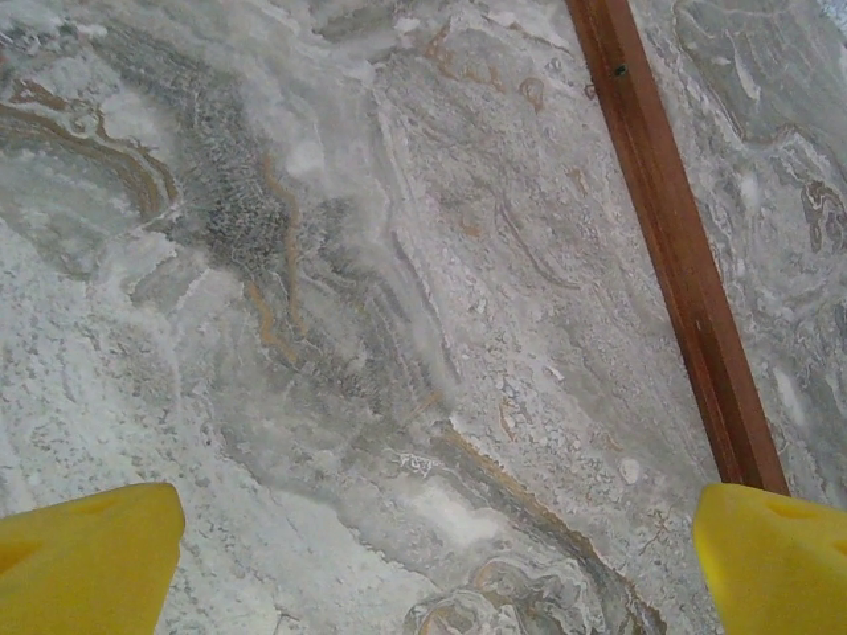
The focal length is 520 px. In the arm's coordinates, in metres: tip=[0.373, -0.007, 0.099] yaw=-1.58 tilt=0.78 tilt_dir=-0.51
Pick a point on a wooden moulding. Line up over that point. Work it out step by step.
Wooden moulding: pixel (606, 32)
Going straight down, the gripper lands at: (328, 479)
Offset right in the image ≈ 0.115 m
Offset up in the image ≈ 0.192 m
Image right, in the arm's axes = (cos(yaw), sin(yaw)) = (cos(-1.58), sin(-1.58)) = (-0.009, -1.000)
Image up, in the arm's axes = (-sin(yaw), cos(yaw)) = (1.000, -0.009)
Move = offset right × image right + offset up × image up = 0.115 × (-0.009, -1.000) + 0.192 × (1.000, -0.009) = (0.191, -0.117) m
New position = tip + move = (0.373, -0.007) + (0.191, -0.117) = (0.564, -0.124) m
Length of the move = √(0.191² + (-0.117)²) = 0.224 m
Already lined up (within 0.02 m)? 0.224 ≥ 0.02, so no
